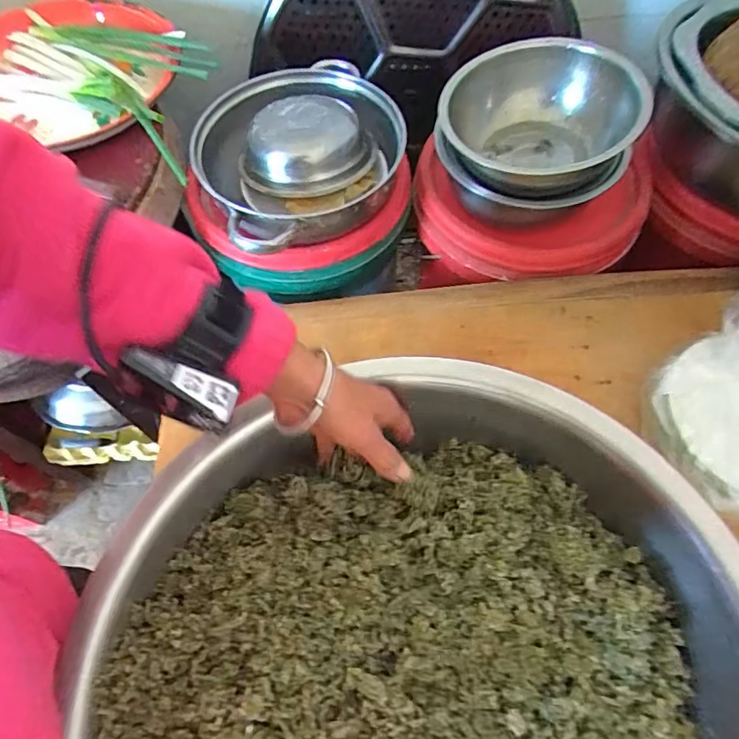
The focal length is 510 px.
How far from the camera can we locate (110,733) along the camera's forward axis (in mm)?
353

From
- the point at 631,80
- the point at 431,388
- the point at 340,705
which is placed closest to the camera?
the point at 340,705

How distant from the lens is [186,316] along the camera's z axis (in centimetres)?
31.4

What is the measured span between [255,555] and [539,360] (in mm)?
373

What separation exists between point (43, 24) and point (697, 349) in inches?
38.20

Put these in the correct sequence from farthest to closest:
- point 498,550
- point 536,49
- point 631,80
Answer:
point 536,49, point 631,80, point 498,550

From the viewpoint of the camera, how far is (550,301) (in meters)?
0.62

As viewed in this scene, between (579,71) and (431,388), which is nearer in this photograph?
(431,388)

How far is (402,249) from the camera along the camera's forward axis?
1.12 metres

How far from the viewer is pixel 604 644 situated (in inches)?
14.21

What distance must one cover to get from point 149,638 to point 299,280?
1.407 ft

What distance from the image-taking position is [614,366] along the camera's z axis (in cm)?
57.3

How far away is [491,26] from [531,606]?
83.2cm

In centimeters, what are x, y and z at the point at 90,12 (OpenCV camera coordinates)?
(-40.6, -52.0, 74.5)

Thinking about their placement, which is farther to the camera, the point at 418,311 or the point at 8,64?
the point at 8,64

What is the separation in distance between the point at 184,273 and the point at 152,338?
0.147 feet

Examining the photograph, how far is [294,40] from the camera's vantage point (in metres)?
0.83

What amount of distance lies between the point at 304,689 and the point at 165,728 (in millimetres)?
99

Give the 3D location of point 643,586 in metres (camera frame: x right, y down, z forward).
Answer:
(0.209, 0.165, 0.391)

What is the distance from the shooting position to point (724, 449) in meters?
0.45

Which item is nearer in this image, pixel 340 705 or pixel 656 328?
pixel 340 705

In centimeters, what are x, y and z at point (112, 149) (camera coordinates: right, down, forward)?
(-33.2, -28.3, 66.0)

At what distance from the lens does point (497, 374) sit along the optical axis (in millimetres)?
429
